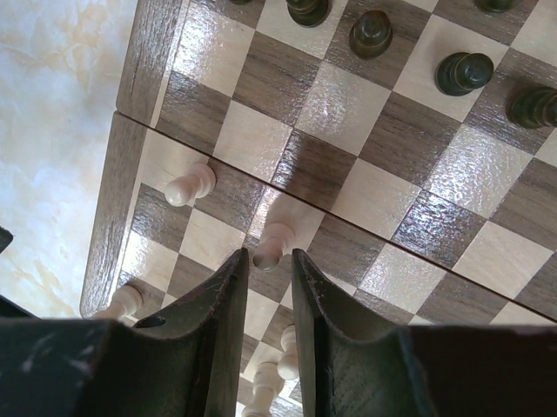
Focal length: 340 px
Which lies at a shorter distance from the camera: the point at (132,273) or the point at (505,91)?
The point at (505,91)
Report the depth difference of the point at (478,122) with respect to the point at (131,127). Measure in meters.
Around -0.034 metres
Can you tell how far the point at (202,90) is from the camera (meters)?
Around 0.153 metres
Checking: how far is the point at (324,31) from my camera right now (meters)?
Around 0.134 metres
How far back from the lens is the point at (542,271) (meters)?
Around 0.146 metres
